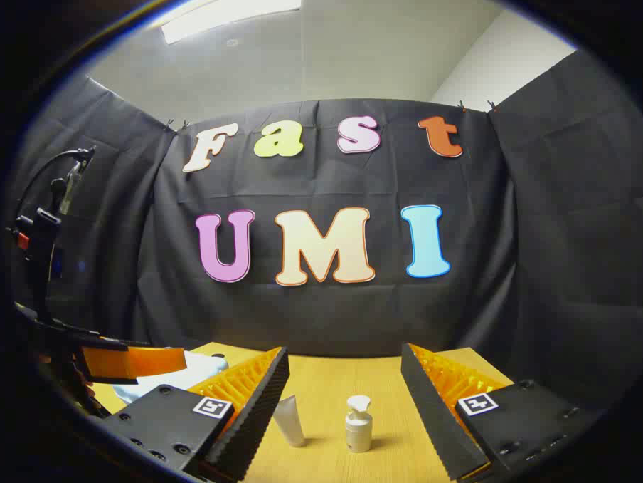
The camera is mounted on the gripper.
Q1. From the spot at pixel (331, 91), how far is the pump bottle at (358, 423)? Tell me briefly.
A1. Somewhere around 2633 mm.

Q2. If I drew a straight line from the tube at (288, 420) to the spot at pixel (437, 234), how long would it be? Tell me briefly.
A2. Best guess: 822 mm.

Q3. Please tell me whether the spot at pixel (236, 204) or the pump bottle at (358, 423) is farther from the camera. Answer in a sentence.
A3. It's the spot at pixel (236, 204).

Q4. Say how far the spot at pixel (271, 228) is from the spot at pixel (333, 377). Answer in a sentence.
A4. That's roughly 667 mm.

